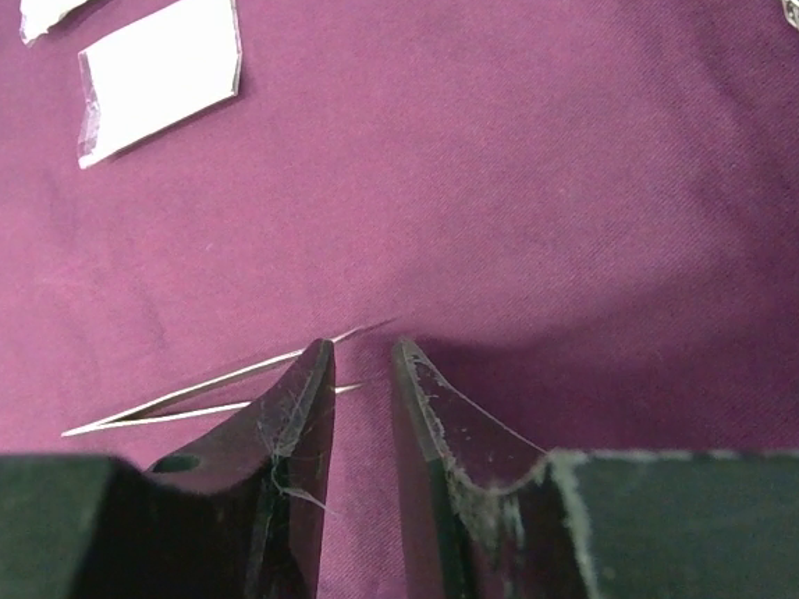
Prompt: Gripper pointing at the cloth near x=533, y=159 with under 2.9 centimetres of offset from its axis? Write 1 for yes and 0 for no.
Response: 0

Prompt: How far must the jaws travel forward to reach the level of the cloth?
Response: 3.2 centimetres

